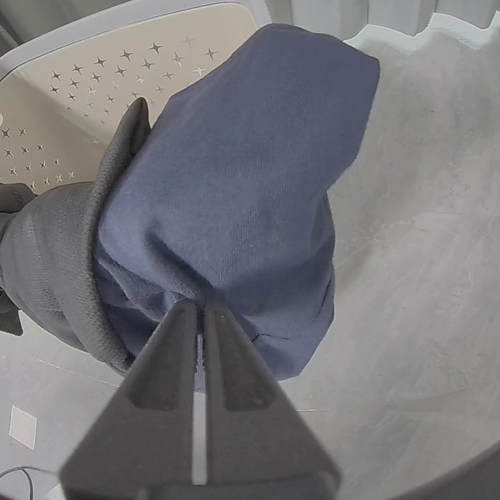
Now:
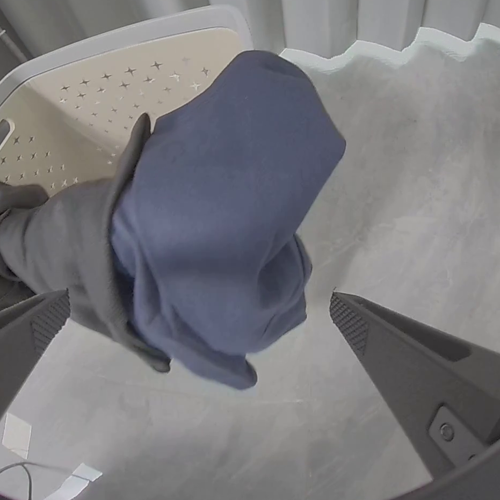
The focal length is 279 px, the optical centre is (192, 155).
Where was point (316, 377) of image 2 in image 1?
[329, 386]
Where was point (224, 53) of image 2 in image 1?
[233, 32]
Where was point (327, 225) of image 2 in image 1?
[343, 222]
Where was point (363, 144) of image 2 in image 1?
[379, 134]
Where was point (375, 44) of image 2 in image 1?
[387, 29]
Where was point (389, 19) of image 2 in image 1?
[401, 2]
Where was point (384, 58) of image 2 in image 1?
[397, 44]
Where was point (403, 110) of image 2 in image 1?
[419, 99]
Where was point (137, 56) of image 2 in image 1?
[134, 37]
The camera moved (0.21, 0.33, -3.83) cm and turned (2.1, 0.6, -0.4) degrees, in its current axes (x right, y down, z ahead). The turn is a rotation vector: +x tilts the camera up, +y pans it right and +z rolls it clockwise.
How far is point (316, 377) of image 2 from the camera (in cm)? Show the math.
In image 1: (329, 386)
Lens distortion: too large to triangulate
Depth ≈ 30.3 cm
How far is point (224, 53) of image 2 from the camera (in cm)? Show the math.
In image 1: (233, 32)
Lens distortion: too large to triangulate
Depth ≈ 31.0 cm
